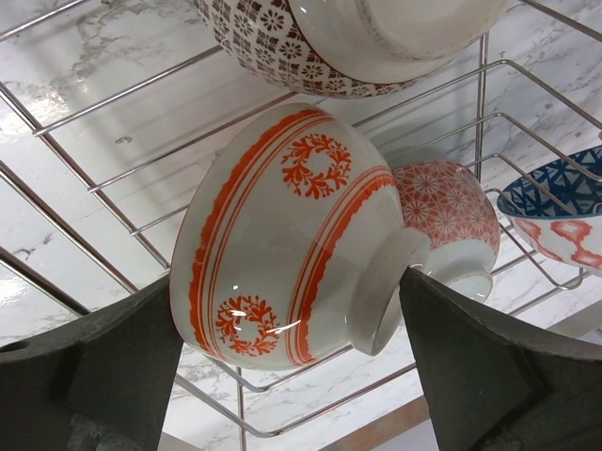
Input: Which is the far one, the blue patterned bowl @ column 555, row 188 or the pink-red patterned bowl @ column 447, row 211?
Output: the blue patterned bowl
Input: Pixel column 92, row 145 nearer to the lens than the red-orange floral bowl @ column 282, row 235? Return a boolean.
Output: false
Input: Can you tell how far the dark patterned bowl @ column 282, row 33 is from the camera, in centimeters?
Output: 9.9 cm
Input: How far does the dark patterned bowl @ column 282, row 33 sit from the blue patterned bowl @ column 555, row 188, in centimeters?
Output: 22.4 cm
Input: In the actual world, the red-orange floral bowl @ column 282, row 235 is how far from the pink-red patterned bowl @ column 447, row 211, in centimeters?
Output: 11.5 cm
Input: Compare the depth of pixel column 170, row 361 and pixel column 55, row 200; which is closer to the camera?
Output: pixel column 170, row 361
